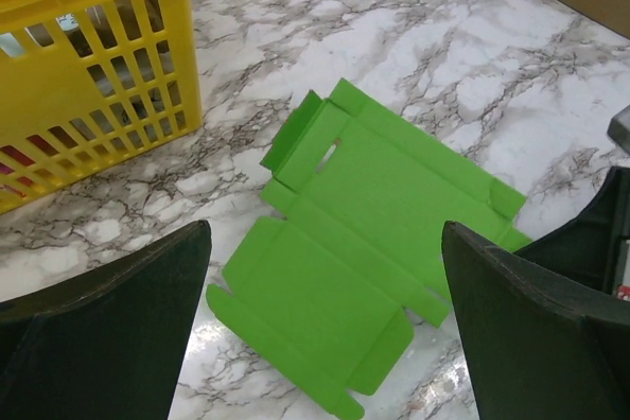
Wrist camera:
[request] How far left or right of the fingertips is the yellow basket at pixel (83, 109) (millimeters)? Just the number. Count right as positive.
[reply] -180
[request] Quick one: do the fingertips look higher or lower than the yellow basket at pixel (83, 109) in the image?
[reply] lower
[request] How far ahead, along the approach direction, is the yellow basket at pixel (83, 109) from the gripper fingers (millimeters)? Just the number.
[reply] 147
